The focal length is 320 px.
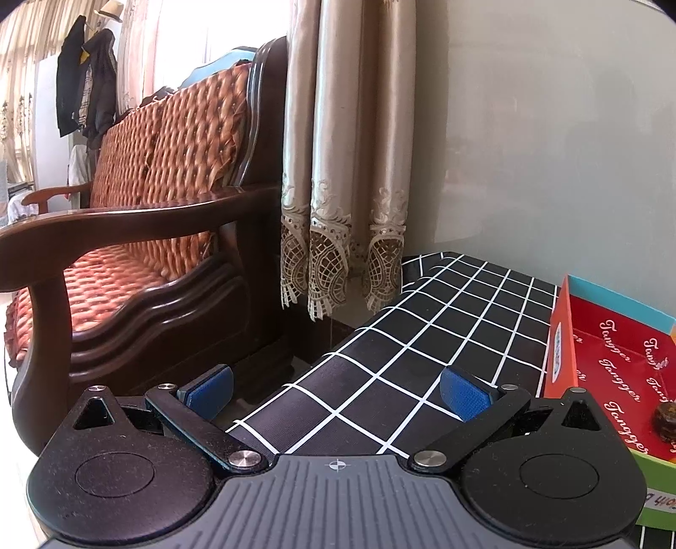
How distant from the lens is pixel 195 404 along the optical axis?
0.094 meters

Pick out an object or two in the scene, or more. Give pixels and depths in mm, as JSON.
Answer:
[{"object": "box", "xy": [562, 338], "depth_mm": 195}]

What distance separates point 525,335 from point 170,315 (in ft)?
1.760

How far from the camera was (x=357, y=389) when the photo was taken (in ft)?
0.693

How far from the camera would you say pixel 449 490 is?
0.050 meters

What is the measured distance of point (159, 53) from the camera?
109.0 cm

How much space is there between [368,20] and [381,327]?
0.467 metres

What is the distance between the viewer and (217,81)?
1.843 ft

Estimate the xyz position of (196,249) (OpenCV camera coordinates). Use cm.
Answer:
(-29.2, -8.8, 60.8)

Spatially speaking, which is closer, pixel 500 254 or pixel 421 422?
pixel 421 422

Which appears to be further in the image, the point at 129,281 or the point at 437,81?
the point at 129,281

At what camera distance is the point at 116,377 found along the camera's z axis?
0.417 m

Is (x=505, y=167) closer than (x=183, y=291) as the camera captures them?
Yes

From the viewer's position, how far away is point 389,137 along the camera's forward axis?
0.445 m

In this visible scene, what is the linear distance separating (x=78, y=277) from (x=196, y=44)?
3.387 ft

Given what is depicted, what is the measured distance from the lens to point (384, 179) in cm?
47.8

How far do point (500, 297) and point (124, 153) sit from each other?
1.339m

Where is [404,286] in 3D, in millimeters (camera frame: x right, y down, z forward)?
(115, -9, 535)
